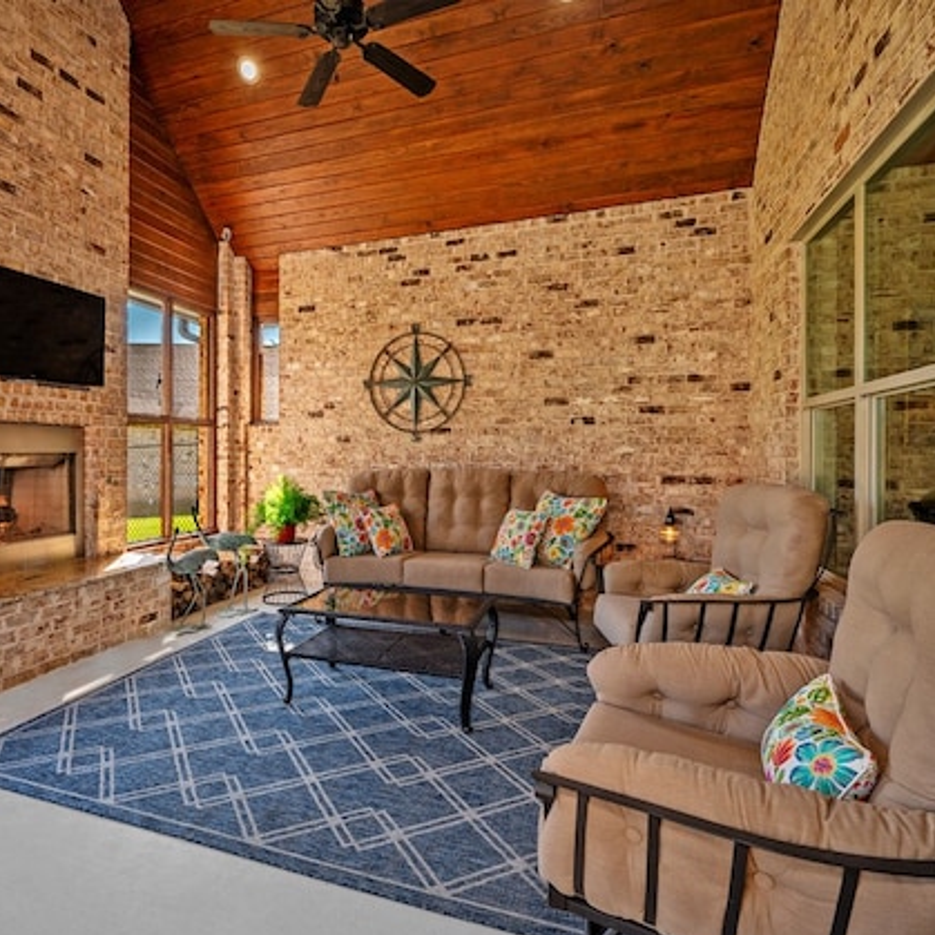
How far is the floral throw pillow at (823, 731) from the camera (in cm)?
148.4
